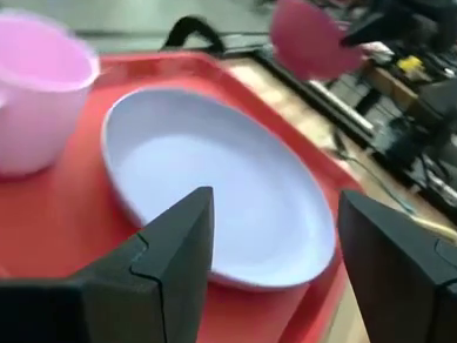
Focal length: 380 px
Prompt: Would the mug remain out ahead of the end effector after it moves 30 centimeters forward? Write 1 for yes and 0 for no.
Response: 0

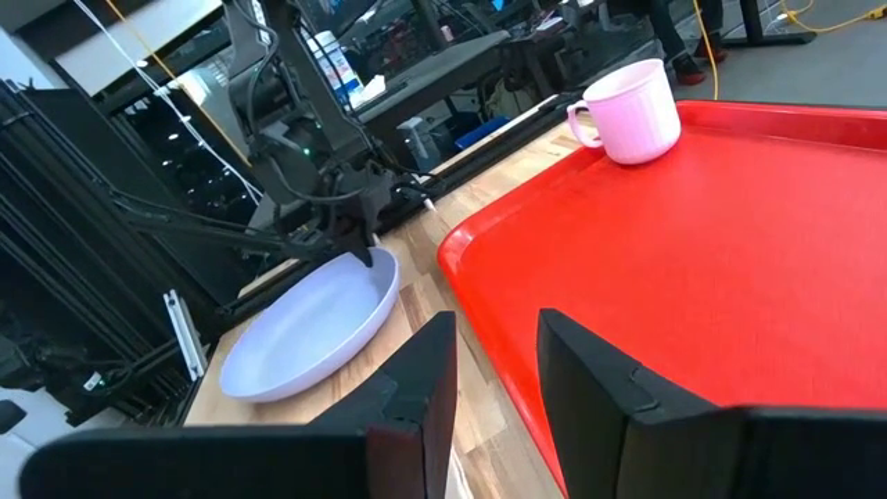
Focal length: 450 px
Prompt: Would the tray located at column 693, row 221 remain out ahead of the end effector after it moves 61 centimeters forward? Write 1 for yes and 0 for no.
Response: 0

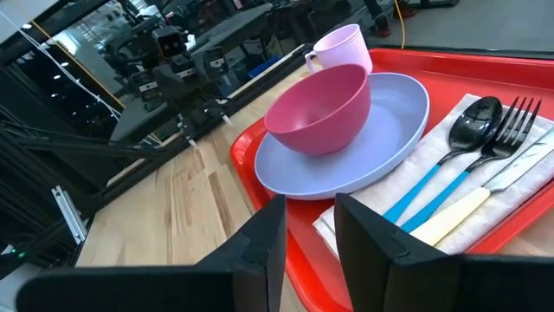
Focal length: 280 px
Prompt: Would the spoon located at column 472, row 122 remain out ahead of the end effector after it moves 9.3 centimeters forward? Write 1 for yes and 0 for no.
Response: 1

